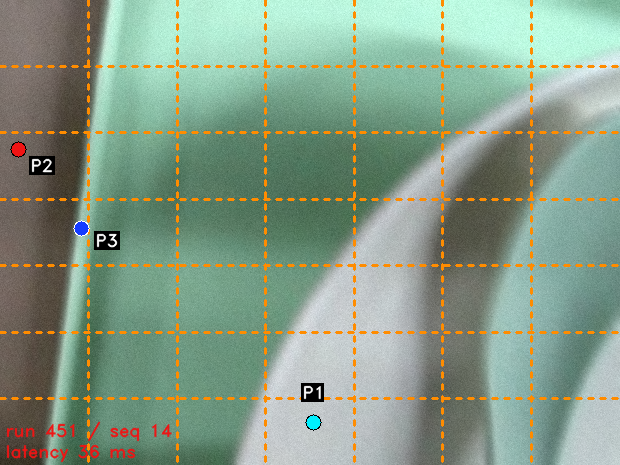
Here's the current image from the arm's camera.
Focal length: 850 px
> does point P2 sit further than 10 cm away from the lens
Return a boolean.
true
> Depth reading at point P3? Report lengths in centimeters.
approximately 17.3 cm
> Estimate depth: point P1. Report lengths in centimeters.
approximately 15.8 cm
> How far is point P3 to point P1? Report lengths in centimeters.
approximately 6.2 cm
